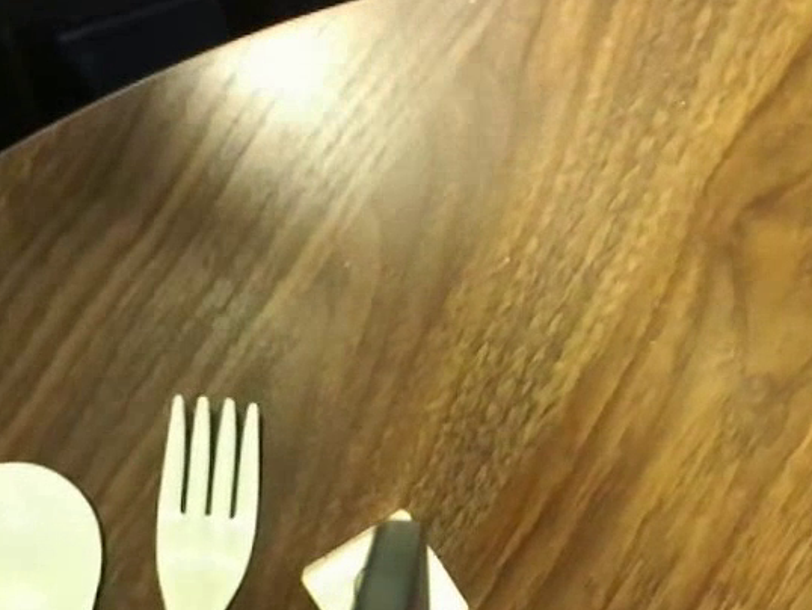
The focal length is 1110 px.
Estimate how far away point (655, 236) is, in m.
0.31
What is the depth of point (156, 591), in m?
0.29
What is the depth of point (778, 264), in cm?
31.5
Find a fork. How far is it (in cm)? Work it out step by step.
Location: (210, 479)
Endpoints: (155, 547), (250, 557)
Apparent size = √((250 - 155)² + (557 - 547)²) = 96 px
Real size ≈ 2.4 cm
Depth = focal length · real size / apparent size = 1110 · 2.4 / 96 = 27.8 cm
